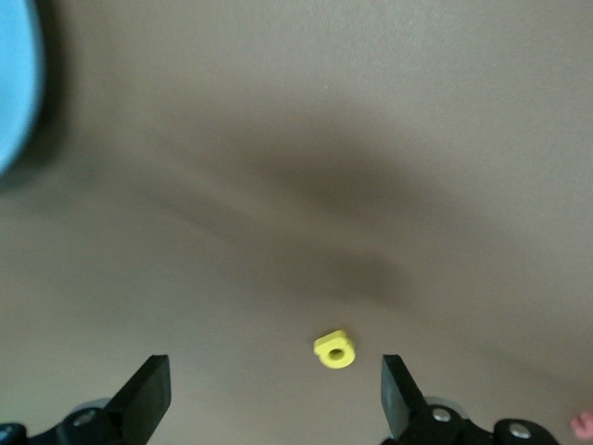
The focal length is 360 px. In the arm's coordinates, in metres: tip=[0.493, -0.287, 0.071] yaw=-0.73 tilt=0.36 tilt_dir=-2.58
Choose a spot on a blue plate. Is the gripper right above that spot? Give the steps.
Blue plate: pixel (21, 46)
Going straight down, the gripper lands at: (295, 271)
Error right in the image ≈ -0.131 m
Error up in the image ≈ 0.135 m
Image right, in the arm's axes = (cos(yaw), sin(yaw)) = (cos(-0.73), sin(-0.73)) = (0.745, -0.667)
Image up, in the arm's axes = (-sin(yaw), cos(yaw)) = (0.667, 0.745)
Move = error right × image right + error up × image up = -0.131 × (0.745, -0.667) + 0.135 × (0.667, 0.745) = (-0.008, 0.188) m
New position = tip + move = (0.493, -0.287) + (-0.008, 0.188) = (0.485, -0.099) m
Distance to move = √((-0.008)² + 0.188²) = 0.188 m
Lined up (within 0.02 m)? 0.188 ≥ 0.02, so no
